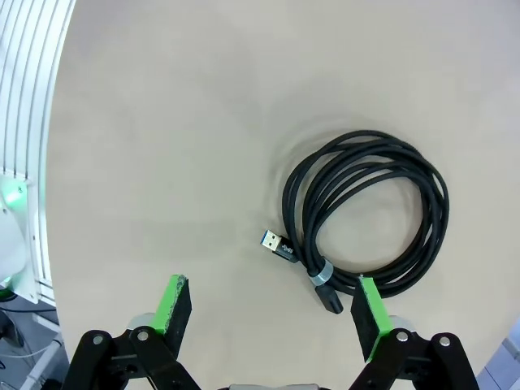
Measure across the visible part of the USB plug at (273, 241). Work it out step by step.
Actual span ≈ 2.6 cm
Edge pixels: (263, 236), (292, 252)
Apparent span = √((292 - 263)² + (252 - 236)²) = 33 px
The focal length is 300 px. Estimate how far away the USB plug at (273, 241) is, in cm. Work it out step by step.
Distance = focal length · actual span / apparent span = 300 · 2.6 / 33 = 23.6 cm
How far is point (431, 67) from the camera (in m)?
0.189
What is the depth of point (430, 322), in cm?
26.3
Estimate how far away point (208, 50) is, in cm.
18.9
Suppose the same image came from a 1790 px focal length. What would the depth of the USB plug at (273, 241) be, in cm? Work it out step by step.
Distance = focal length · actual span / apparent span = 1790 · 2.6 / 33 = 141.0 cm
